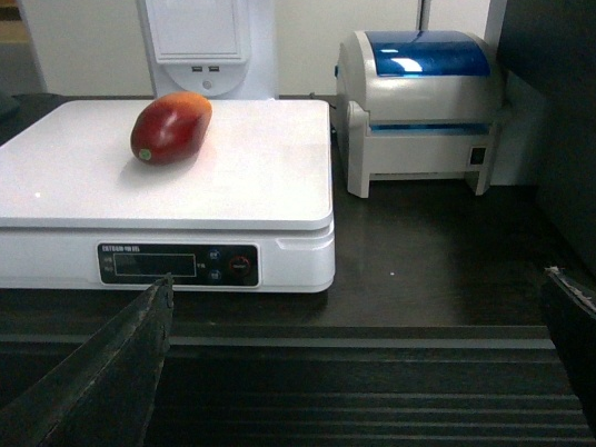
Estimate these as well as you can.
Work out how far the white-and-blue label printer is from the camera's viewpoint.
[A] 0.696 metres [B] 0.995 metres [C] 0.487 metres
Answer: C
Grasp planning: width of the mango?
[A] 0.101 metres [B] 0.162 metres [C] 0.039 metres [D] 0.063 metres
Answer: D
